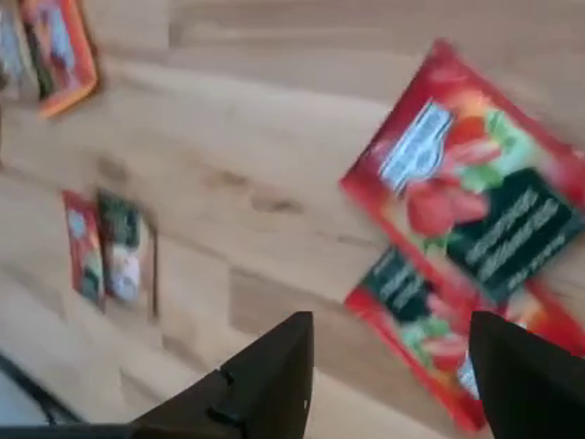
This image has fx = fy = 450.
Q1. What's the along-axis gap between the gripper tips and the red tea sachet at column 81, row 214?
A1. 18.9 centimetres.

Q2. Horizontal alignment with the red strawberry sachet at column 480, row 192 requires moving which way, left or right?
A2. Right.

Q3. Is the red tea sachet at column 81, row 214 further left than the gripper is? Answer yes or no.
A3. Yes.

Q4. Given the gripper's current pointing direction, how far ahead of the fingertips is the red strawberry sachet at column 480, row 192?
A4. 5.2 centimetres.

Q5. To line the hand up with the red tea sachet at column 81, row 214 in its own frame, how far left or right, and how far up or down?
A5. Left: 19.4 centimetres, down: 2.6 centimetres.

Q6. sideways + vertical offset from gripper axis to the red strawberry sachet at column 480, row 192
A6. Right: 3.0 centimetres, up: 2.1 centimetres.

